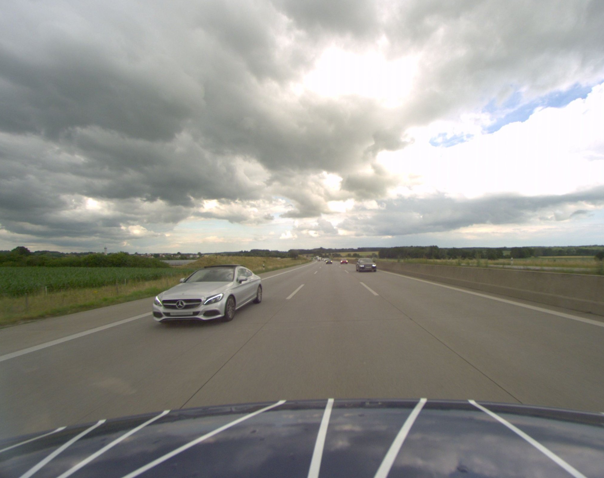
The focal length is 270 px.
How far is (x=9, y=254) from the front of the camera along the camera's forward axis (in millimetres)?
70389

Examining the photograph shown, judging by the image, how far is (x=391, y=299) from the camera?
10.1 metres

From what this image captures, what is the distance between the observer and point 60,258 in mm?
70268

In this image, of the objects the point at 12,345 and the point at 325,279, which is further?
the point at 325,279

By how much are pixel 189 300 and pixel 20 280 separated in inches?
1307

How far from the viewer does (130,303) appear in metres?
12.1

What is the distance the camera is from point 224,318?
684cm

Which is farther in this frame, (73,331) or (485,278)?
(485,278)

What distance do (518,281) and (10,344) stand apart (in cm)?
1386

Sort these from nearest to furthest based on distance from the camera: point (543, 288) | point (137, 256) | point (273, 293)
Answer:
point (543, 288) → point (273, 293) → point (137, 256)

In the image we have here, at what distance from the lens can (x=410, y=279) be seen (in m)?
17.7

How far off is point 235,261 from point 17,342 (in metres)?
72.6

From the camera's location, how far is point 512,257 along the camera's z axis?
3412 cm

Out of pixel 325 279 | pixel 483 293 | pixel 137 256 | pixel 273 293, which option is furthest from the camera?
pixel 137 256

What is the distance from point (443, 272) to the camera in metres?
14.5

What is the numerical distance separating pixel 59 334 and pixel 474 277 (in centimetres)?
1416

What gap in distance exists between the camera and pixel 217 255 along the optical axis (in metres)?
78.5

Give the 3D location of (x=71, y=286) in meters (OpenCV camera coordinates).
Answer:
(-20.74, 4.42, 27.18)

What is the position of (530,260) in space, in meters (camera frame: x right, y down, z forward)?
(33.06, 3.06, 36.01)

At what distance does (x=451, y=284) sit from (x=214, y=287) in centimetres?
1155

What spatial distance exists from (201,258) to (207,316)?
233 feet

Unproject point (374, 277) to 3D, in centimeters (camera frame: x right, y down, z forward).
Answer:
(573, 302, 2078)

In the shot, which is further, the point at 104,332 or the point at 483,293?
the point at 483,293
